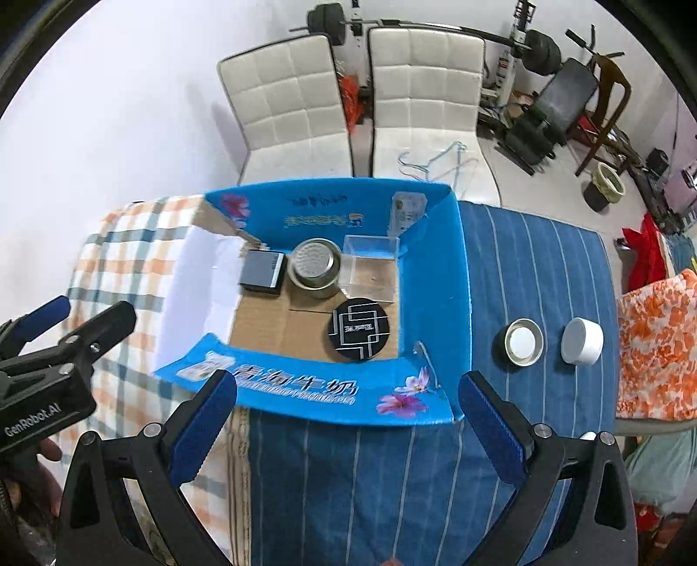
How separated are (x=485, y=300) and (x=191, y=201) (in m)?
0.546

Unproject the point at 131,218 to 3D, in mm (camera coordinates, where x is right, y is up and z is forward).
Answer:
(-486, 176, 448)

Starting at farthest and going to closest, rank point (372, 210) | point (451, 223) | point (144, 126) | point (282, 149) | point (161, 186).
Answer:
point (282, 149), point (161, 186), point (144, 126), point (372, 210), point (451, 223)

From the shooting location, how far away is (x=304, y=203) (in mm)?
309

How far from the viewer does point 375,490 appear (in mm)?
270

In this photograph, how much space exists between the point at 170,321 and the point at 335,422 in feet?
0.741

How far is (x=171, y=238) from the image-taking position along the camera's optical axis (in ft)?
1.398

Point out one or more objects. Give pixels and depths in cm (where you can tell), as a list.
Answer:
- charger [261, 271]: 34.1 cm
- small tin [524, 342]: 28.4 cm
- blue box [435, 278]: 27.2 cm
- white jar [582, 340]

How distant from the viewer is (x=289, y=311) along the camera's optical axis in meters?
0.351

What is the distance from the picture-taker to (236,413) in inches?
12.55

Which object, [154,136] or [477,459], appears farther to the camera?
[154,136]

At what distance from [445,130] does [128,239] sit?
40.49 inches

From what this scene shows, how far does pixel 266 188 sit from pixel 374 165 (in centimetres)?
58.3

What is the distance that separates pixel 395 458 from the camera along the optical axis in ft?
0.919

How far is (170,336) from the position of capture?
27.1 centimetres

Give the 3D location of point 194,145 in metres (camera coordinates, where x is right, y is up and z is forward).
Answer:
(-0.550, 0.549, 0.755)

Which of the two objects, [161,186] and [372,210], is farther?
[161,186]

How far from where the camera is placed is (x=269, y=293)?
35.5 centimetres
